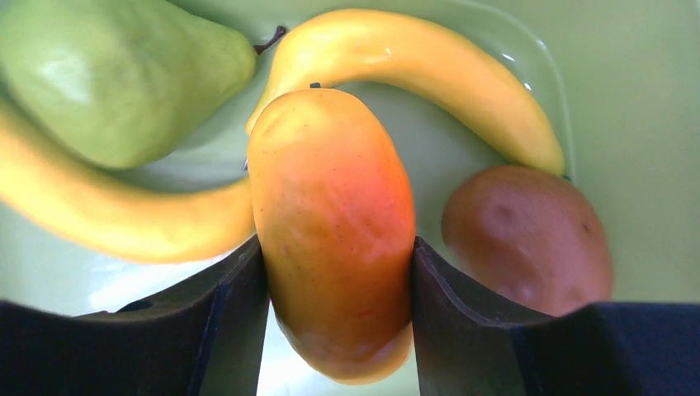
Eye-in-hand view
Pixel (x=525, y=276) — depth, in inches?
Looks like 6.0 in.
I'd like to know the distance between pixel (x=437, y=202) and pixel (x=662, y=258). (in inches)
I'd say 3.9 in.
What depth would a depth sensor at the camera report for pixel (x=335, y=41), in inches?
Somewhere near 6.1 in.
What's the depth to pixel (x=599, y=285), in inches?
6.0 in or so.
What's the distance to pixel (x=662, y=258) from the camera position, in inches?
Roughly 5.9 in.
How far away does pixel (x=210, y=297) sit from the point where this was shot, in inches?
I'd say 3.2 in.
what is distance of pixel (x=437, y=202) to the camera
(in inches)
Pixel (x=437, y=202) sits about 7.8 in away.
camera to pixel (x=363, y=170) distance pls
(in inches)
It's about 4.2 in away.
